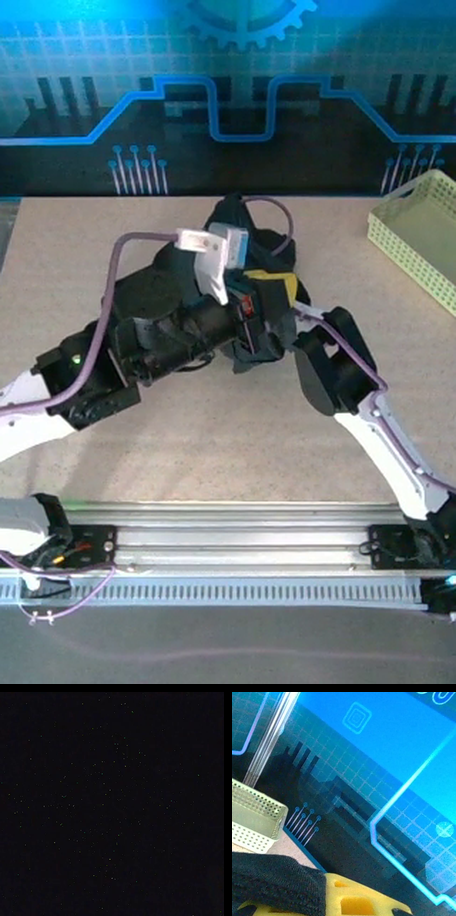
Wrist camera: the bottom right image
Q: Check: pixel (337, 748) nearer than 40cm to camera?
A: no
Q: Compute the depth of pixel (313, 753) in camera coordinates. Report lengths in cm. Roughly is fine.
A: 73cm
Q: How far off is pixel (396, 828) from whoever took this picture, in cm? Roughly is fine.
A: 65cm
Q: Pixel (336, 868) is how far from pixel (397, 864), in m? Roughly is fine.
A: 0.21m
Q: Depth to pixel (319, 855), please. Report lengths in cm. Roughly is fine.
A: 78cm
